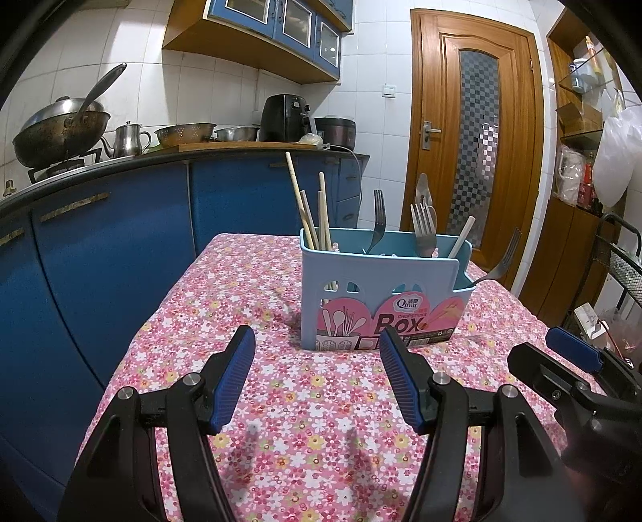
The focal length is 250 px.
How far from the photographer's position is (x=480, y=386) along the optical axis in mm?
190

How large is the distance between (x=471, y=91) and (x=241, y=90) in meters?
1.34

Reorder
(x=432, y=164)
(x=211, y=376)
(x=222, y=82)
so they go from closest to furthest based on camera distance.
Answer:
(x=211, y=376) < (x=222, y=82) < (x=432, y=164)

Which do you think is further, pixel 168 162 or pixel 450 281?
pixel 168 162

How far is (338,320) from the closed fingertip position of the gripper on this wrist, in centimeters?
10.2

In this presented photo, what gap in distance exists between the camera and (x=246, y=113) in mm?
1134

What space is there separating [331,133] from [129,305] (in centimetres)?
129.9

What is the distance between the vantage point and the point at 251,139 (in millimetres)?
956

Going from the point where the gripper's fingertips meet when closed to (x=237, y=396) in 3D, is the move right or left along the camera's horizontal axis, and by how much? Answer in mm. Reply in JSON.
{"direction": "left", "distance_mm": 33}

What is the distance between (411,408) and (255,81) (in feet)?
5.14

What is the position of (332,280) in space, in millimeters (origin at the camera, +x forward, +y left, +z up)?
(212, -11, -11)

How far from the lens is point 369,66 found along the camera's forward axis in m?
1.20

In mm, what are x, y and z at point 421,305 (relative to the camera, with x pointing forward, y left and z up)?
(228, -100, -37)

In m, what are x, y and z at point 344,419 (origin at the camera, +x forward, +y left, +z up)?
(0.170, -0.019, -0.121)

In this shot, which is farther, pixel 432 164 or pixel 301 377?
pixel 432 164

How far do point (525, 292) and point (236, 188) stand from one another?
1609mm

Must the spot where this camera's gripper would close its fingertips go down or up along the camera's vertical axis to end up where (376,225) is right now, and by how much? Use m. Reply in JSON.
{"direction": "up", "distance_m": 0.078}

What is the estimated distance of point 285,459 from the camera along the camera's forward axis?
135 mm

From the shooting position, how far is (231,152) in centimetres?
57.2

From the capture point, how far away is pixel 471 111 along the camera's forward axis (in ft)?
3.42

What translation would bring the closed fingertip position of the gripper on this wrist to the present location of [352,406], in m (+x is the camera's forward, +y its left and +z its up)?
(0.051, -0.027, -0.080)

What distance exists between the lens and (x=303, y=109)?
1051 mm

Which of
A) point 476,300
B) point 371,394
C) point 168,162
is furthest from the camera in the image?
point 168,162

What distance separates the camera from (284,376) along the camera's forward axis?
209 millimetres

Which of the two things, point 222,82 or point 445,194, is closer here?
point 222,82

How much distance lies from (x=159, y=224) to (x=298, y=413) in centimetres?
48.8

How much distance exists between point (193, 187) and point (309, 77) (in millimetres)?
1328
